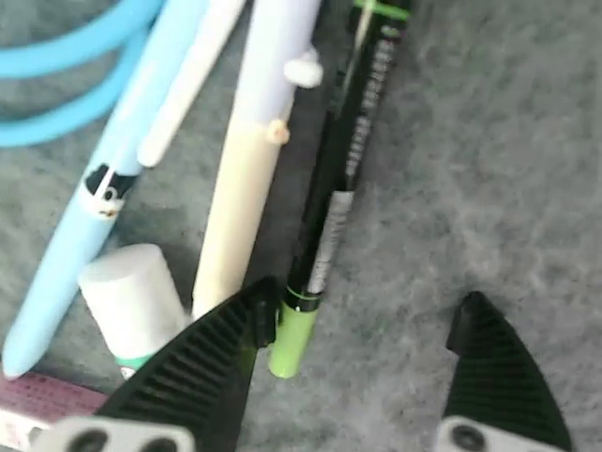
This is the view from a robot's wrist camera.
### how far the spot at column 515, row 169 from the black pen near column 354, row 132
4.4 centimetres

### Compute the norm of the vector from the spot at column 411, row 26 to the spot at column 154, row 408.
9.8 centimetres

### Compared with the black pen near column 354, row 132, is the spot at column 540, row 353 farther from the camera? Reply YES or NO.
YES

